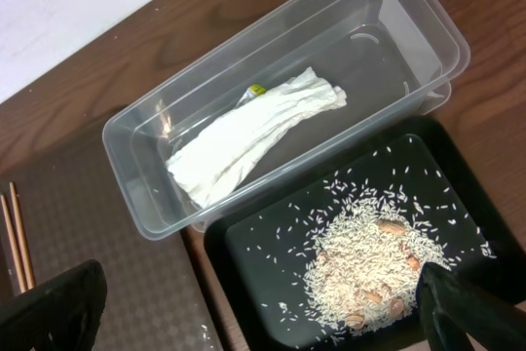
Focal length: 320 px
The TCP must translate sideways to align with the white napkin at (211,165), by 0.052m left.
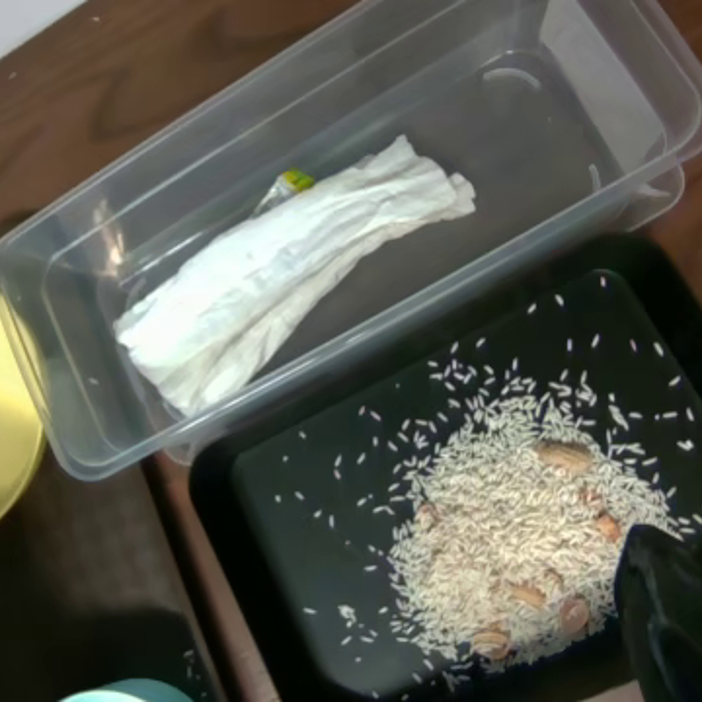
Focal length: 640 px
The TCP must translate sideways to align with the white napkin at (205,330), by 0.052m left.
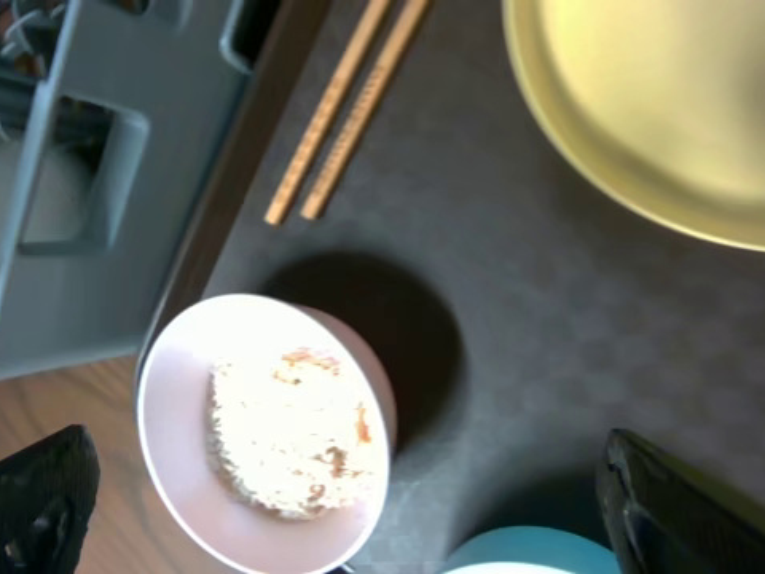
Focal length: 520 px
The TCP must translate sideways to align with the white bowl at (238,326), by 0.049m left.
